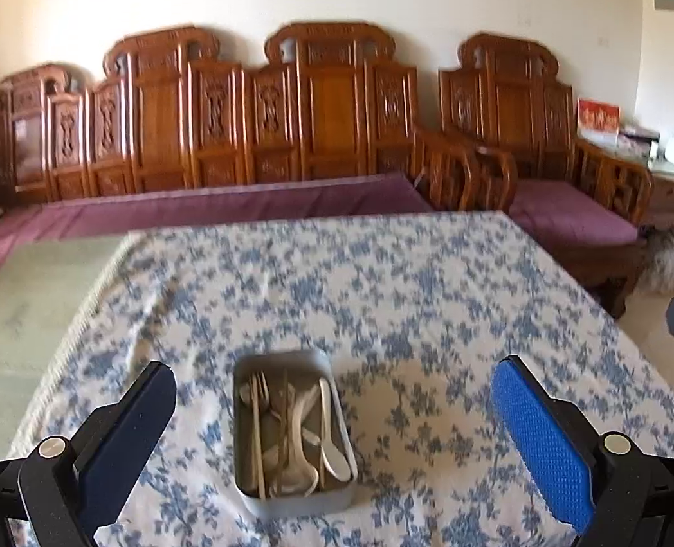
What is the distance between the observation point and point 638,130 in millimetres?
1526

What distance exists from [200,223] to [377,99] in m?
0.854

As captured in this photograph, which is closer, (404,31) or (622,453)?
(622,453)

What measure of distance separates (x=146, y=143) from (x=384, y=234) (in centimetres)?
113.1

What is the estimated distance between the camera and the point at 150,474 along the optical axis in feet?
1.270

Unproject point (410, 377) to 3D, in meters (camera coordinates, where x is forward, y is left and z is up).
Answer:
(0.538, -0.103, -0.147)

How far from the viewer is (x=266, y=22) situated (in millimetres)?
1345

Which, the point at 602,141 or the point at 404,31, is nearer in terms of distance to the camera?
the point at 404,31

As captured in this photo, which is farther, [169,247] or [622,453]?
[169,247]

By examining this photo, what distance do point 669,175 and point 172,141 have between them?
2.135 meters

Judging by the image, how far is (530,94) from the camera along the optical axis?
151.5cm

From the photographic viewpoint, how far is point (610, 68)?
1.512 meters

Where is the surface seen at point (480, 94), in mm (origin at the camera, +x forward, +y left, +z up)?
(1507, -626, 767)

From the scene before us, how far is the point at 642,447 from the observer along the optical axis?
1.258 feet

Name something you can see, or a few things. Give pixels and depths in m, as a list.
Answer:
- table (400, 303): 0.684 m

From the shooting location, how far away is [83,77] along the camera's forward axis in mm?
1330

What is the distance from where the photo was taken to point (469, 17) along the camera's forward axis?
54.66 inches

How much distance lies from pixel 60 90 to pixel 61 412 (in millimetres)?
1568
